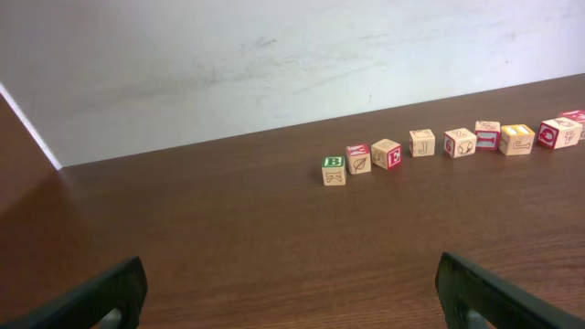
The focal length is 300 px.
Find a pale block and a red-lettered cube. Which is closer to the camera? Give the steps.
Pale block: at (421, 140), depth ≈ 42.4 cm
Red-lettered cube: at (559, 131), depth ≈ 38.0 cm
Comparison: 38.0 < 42.4
Closer to the camera: red-lettered cube
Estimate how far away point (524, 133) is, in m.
0.39
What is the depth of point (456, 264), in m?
0.09
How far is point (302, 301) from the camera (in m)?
0.28
